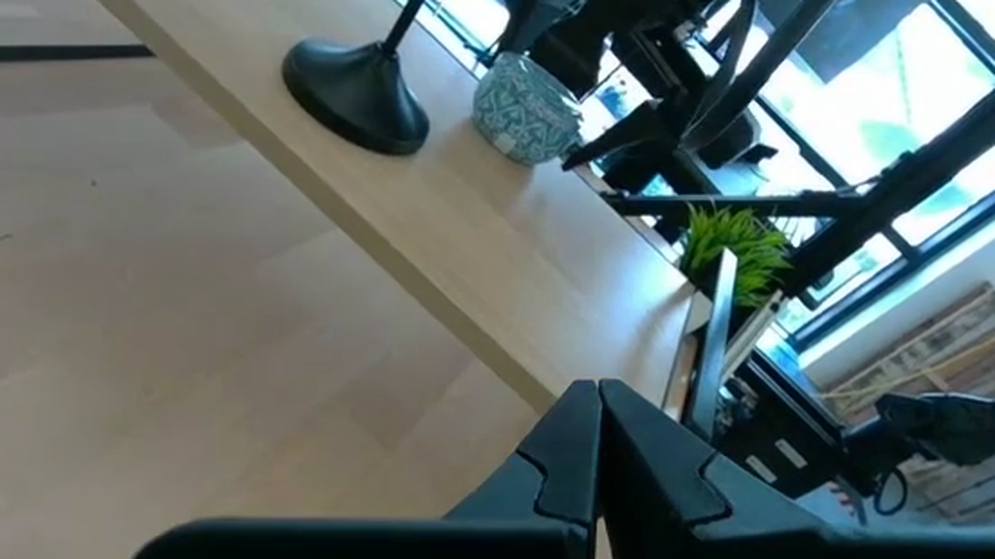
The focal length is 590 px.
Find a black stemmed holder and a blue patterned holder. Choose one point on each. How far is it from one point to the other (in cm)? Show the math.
Black stemmed holder: pixel (346, 87), depth ~ 24.7 cm
Blue patterned holder: pixel (527, 110), depth ~ 32.7 cm
Offset across the image ~ 7.7 cm
Depth offset = 32.7 - 24.7 = 8.0 cm
Total distance = sqrt(offset across the image**2 + depth offset**2) = sqrt(7.7**2 + 8.0**2) = 11.1 cm
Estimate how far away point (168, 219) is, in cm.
34.6
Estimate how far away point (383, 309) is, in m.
0.413
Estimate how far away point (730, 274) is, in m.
0.366
